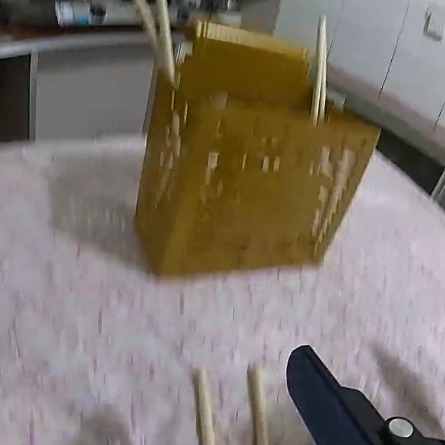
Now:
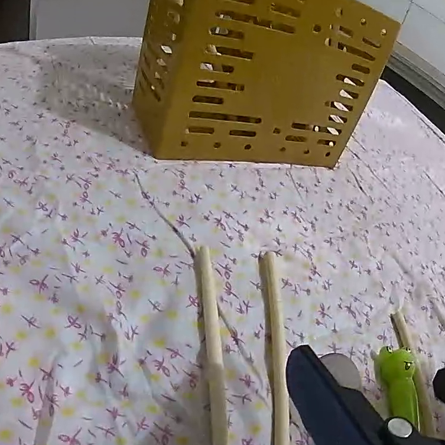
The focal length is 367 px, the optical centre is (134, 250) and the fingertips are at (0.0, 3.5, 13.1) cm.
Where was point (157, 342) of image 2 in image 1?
out of view
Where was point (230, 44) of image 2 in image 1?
[222, 178]
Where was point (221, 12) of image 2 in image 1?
[214, 151]
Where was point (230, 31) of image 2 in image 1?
[222, 167]
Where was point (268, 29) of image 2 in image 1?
[255, 162]
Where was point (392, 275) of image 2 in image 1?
[368, 365]
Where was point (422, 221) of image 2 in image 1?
[401, 302]
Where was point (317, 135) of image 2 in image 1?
[302, 240]
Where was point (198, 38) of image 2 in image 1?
[194, 179]
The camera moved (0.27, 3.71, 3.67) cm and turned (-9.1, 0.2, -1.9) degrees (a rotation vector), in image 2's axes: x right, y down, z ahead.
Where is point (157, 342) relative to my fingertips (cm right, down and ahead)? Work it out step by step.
Same point in image 1: out of view, so can't triangulate
Estimated depth ≈ 14.3 cm
Right of the camera = (x - centre x) × depth / focal length = (157 - 134) × 14.3 / 367 = 0.9 cm
Down from the camera = (y - centre y) × depth / focal length = (342 - 250) × 14.3 / 367 = 3.6 cm
From the fingertips = (right, down, depth) - fingertips = (0.9, 3.6, 14.3) - (0.0, 3.5, 13.1) = (0.9, 0.1, 1.2) cm
Is that point where the fingertips would close? maybe
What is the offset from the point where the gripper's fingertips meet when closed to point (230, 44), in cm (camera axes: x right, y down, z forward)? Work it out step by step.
Same point in image 1: (222, 178)
Lens distortion: too large to triangulate
Estimated depth ≈ 16.5 cm
Right of the camera ≈ 5.0 cm
Down from the camera ≈ -10.8 cm
From the fingertips = (right, down, depth) - fingertips = (5.0, -10.8, 16.5) - (0.0, 3.5, 13.1) = (5.0, -14.3, 3.4) cm
Is that point where the fingertips would close? no
